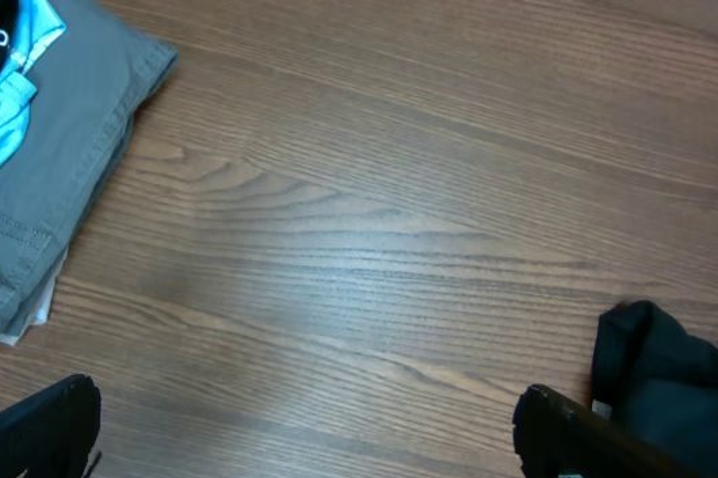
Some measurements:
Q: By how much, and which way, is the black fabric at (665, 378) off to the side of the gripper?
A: Right 289 millimetres.
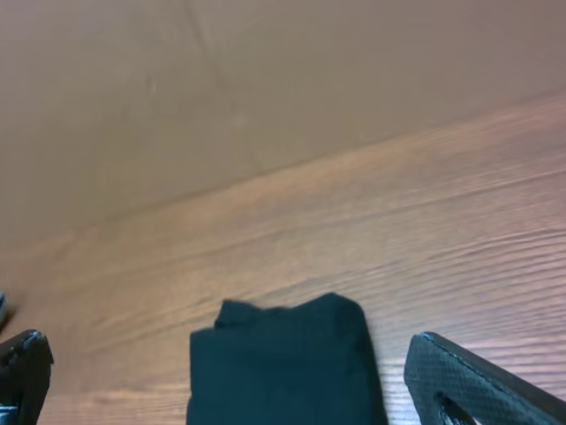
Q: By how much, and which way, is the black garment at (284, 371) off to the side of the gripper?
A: Right 55 millimetres.
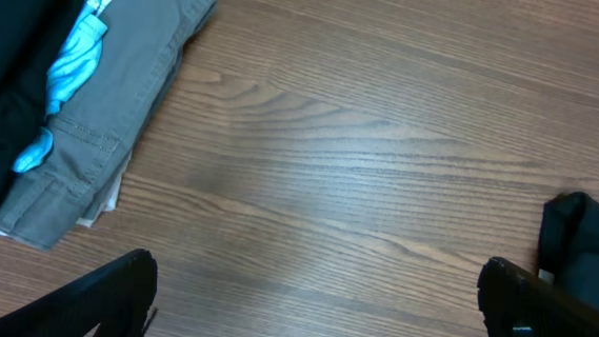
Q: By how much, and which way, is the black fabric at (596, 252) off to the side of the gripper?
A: Right 288 millimetres.
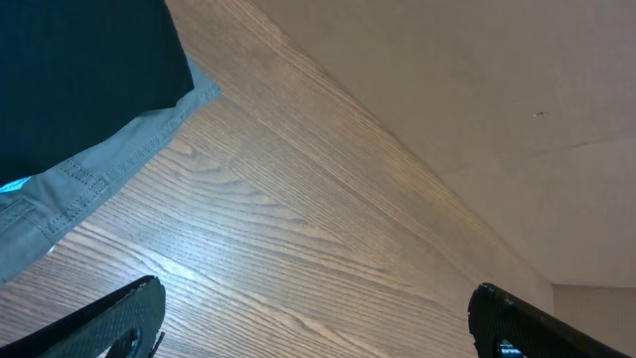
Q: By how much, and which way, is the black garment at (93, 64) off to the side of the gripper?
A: Left 148 millimetres.
